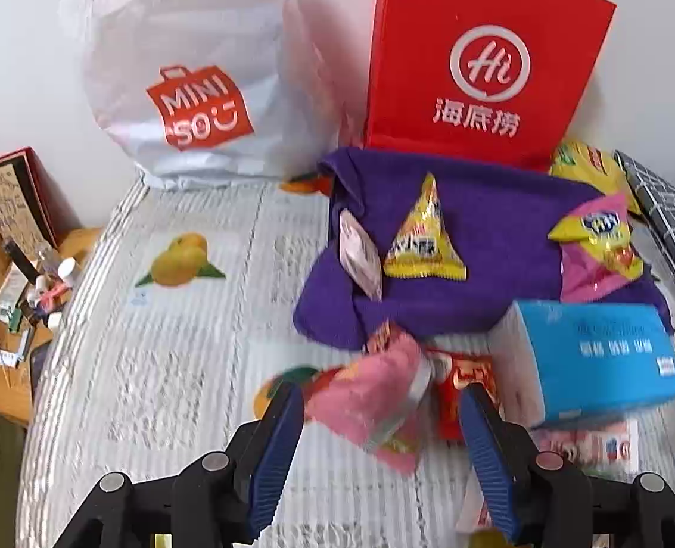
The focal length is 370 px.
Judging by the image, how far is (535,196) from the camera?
38.9 centimetres

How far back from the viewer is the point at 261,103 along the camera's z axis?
30.2 cm

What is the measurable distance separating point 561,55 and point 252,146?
326 mm

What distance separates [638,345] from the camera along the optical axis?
19.8 centimetres

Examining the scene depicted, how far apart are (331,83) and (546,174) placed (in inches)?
10.95

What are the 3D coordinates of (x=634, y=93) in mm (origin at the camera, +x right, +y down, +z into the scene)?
(436, -291, 369)

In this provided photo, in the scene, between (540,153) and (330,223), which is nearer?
(330,223)

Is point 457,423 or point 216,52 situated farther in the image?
point 216,52

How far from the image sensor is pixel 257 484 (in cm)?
7.2

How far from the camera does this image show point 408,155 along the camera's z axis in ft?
1.234

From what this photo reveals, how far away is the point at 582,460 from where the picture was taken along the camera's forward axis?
16.8cm

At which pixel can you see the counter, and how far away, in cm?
[162, 361], 25.1 cm

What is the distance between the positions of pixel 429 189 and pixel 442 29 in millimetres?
162

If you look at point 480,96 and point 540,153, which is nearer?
point 480,96

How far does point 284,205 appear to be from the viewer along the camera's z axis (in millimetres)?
364

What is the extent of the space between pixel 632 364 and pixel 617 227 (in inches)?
5.21

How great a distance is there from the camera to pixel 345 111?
43.8 cm

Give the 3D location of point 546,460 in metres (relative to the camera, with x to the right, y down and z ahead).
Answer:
(0.048, 0.043, 0.067)
